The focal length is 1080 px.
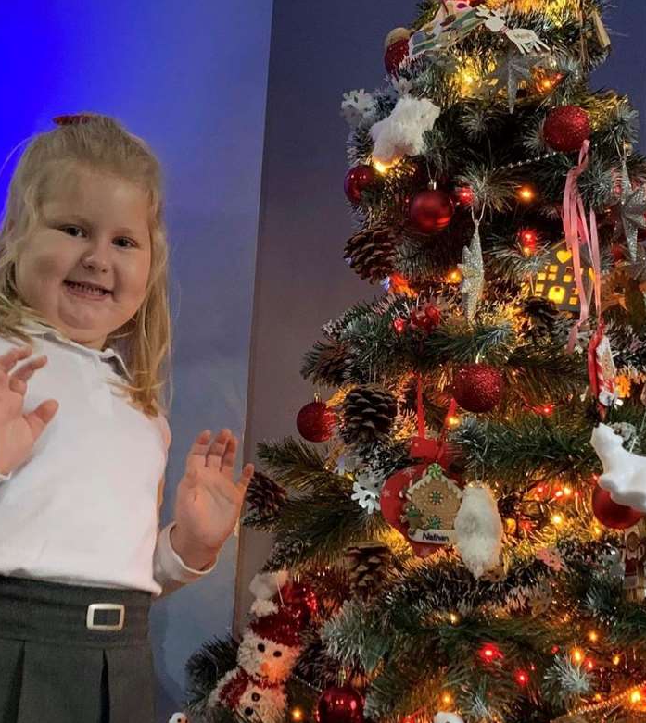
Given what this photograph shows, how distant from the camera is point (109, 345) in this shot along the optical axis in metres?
1.45

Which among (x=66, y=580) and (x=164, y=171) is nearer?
(x=66, y=580)

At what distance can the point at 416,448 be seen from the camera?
120cm

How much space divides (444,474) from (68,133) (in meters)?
0.65

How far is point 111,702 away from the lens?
116cm

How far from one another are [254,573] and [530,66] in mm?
916

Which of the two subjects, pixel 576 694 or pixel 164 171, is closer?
pixel 576 694

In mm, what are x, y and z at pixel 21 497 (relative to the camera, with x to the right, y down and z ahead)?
(-331, 150, 1188)

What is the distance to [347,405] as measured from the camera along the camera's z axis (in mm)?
1233

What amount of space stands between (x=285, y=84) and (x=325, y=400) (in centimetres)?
59

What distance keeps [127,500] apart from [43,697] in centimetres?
24

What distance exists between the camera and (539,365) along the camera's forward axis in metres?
1.19

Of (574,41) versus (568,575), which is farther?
(574,41)

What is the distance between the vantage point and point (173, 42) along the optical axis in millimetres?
1778

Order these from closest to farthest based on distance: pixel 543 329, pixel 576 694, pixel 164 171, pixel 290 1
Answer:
pixel 576 694 < pixel 543 329 < pixel 164 171 < pixel 290 1

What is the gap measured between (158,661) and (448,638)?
655mm

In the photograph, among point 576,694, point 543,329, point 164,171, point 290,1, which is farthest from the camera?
point 290,1

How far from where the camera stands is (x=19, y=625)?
114 centimetres

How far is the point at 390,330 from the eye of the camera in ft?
4.10

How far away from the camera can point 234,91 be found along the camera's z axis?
5.83 ft

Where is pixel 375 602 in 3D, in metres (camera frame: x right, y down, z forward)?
(0.06, 0.26, 1.14)

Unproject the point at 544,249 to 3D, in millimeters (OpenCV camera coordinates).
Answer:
(269, -136, 1315)

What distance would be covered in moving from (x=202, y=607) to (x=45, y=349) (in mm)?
505
